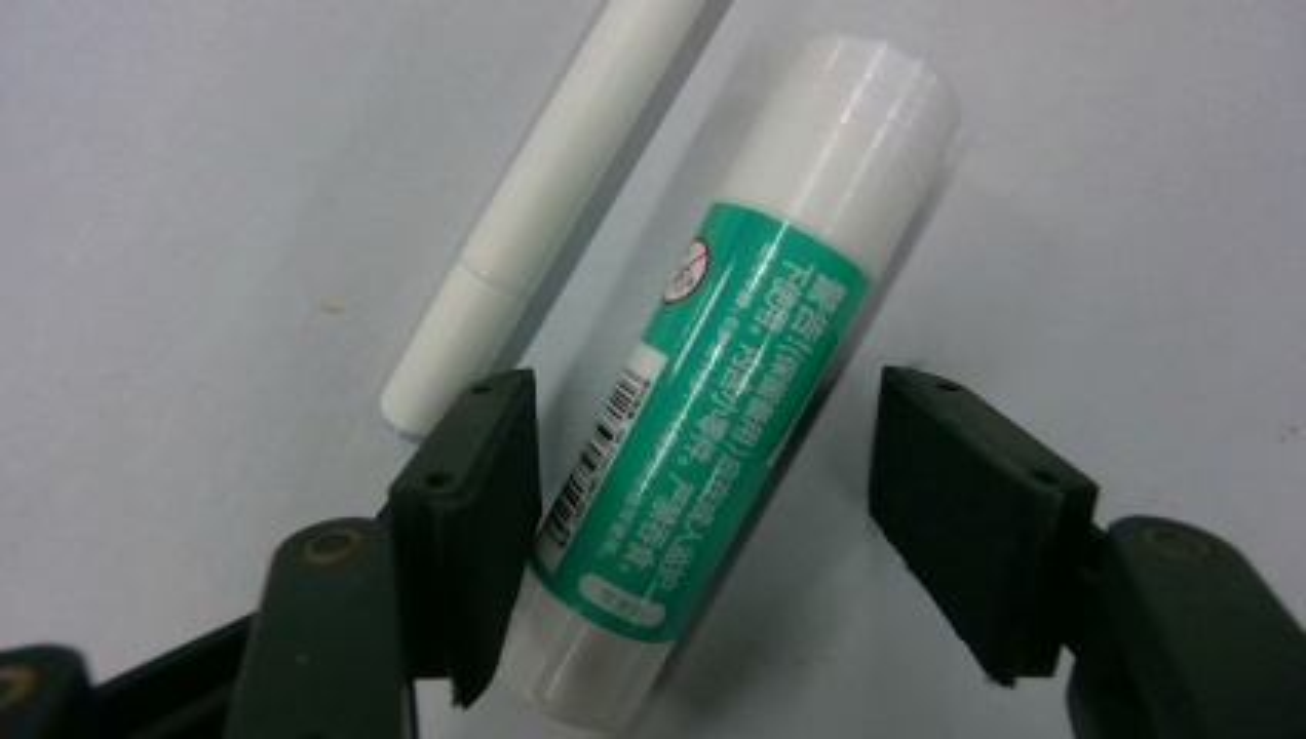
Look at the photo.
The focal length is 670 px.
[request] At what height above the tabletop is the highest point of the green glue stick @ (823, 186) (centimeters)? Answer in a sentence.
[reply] It reaches 2.5 centimetres.
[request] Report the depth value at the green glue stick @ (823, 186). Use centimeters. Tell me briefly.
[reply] 8.4 centimetres from the camera.
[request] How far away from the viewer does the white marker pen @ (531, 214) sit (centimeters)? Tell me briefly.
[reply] Close to 10.3 centimetres.
